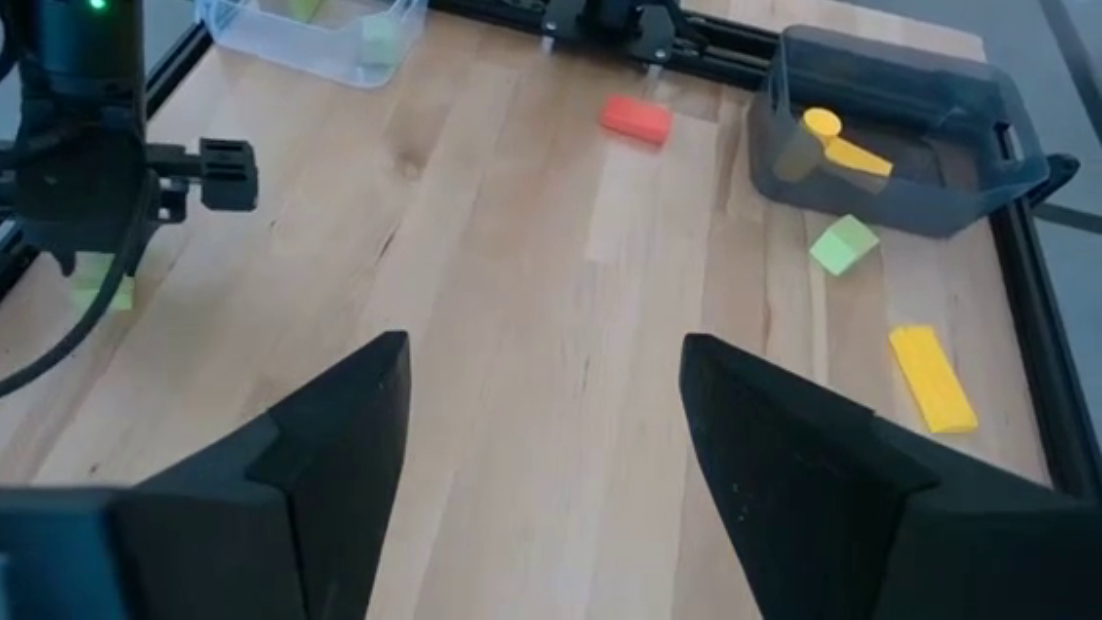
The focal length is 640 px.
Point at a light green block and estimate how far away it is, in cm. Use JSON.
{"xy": [381, 28], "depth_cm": 52.7}
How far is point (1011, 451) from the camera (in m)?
0.430
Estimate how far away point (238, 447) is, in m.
0.069
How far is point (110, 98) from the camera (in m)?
0.311
